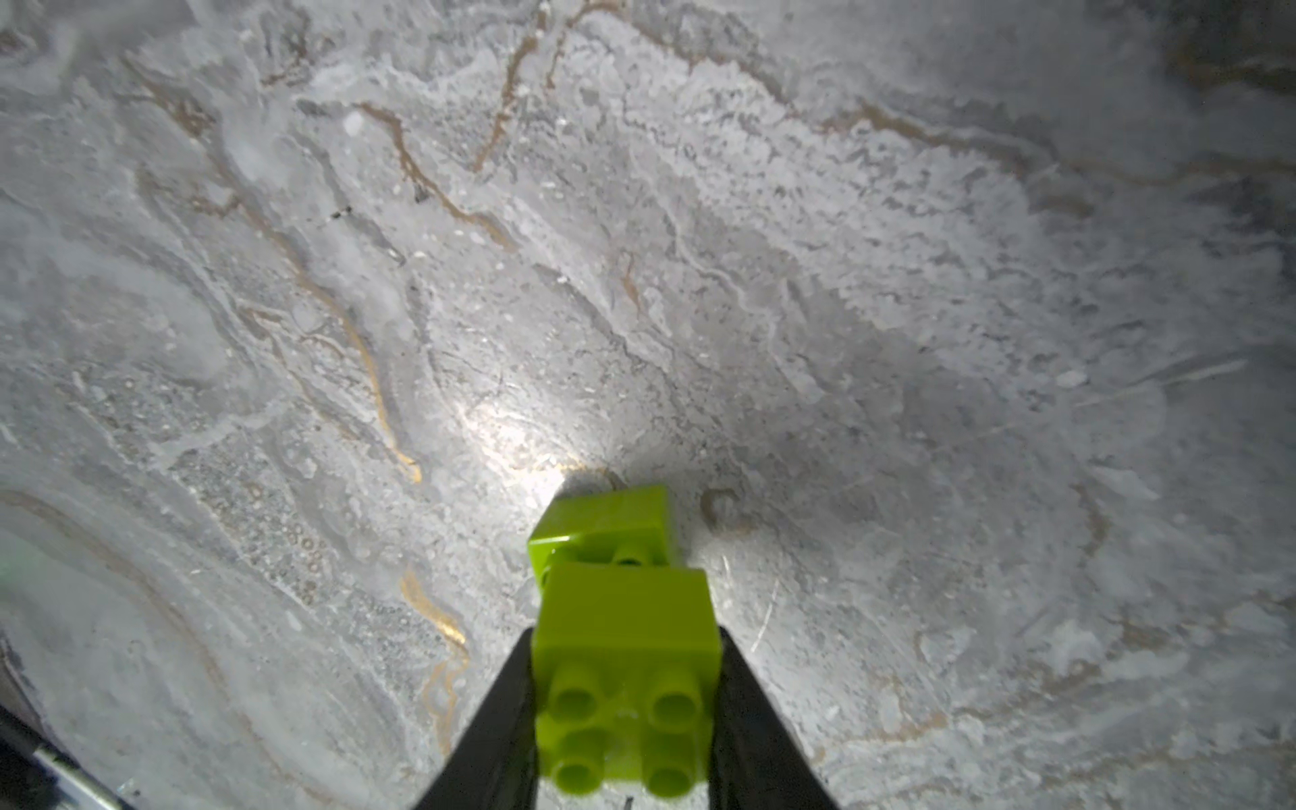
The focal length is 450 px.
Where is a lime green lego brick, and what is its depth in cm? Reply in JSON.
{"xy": [628, 634], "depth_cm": 7.8}
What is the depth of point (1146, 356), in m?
0.09
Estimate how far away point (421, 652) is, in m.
0.14
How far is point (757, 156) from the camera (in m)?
0.09
